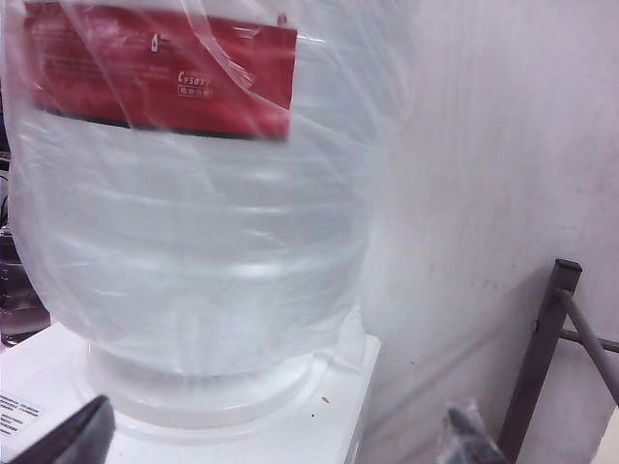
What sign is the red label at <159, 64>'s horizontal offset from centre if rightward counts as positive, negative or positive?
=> negative
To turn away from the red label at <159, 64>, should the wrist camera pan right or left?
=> right
